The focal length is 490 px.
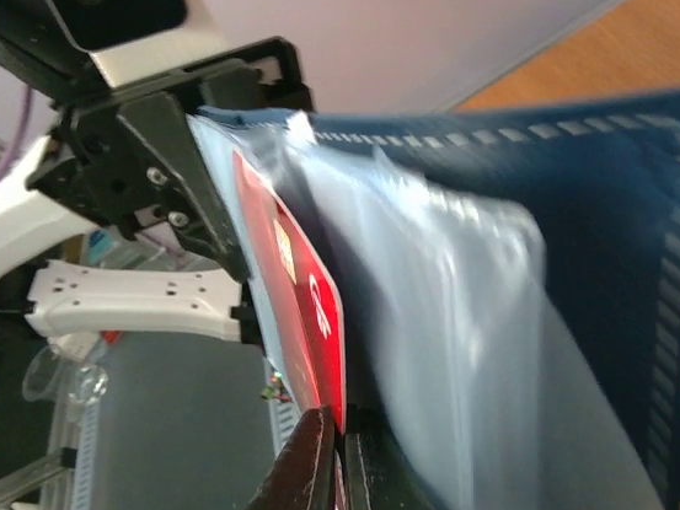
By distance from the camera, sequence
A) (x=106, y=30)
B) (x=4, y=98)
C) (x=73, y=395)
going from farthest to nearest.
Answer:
(x=73, y=395), (x=4, y=98), (x=106, y=30)

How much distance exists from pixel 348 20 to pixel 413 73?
0.13 metres

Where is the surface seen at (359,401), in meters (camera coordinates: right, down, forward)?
(0.004, 0.028, 0.093)

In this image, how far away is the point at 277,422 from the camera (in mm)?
571

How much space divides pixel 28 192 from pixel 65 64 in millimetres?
121

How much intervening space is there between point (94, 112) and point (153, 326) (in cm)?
32.8

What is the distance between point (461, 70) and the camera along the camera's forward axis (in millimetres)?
704

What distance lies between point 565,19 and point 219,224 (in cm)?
70.6

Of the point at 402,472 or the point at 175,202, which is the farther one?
the point at 175,202

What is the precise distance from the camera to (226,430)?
1.995 ft

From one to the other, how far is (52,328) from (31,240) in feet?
0.45

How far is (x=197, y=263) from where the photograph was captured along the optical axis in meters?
0.77

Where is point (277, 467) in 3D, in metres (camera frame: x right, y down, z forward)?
(-0.009, 0.030, 0.066)

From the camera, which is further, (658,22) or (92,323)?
(658,22)

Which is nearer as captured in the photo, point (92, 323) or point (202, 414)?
point (92, 323)

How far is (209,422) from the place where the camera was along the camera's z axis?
2.068ft

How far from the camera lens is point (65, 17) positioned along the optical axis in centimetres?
16.5

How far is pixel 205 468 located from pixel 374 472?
23.92 inches

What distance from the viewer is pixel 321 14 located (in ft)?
1.98

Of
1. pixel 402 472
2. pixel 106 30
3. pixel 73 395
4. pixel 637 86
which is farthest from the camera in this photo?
pixel 73 395

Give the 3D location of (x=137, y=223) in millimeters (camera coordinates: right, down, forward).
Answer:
(-93, -15, 222)

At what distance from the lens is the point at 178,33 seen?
18.1 cm

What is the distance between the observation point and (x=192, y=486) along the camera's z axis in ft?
1.96
